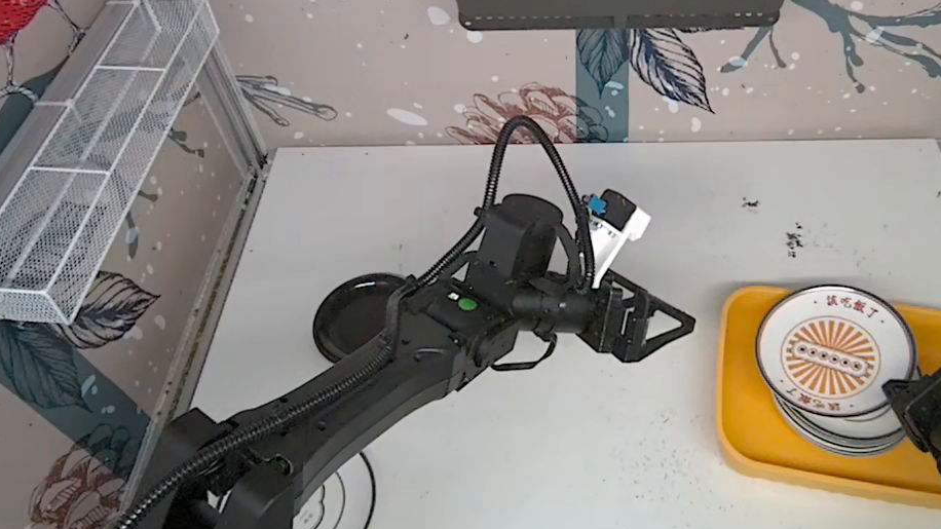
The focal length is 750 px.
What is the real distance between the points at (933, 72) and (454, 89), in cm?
74.8
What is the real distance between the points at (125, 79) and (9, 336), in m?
0.313
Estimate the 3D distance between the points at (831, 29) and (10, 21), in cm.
102.2
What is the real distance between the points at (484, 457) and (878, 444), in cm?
46.1
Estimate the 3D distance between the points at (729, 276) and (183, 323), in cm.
78.9
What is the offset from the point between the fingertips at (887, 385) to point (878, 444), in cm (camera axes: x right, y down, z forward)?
-0.2, 7.1, 1.7
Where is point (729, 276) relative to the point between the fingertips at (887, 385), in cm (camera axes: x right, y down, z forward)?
-12.8, -10.4, 22.9
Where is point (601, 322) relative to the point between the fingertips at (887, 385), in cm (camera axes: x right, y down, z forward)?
-32.8, -9.3, -14.6
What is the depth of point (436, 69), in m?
1.146
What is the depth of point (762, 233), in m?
1.130
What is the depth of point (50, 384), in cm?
80.9
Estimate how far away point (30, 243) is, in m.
0.720
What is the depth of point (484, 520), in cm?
84.8
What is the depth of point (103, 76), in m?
0.828
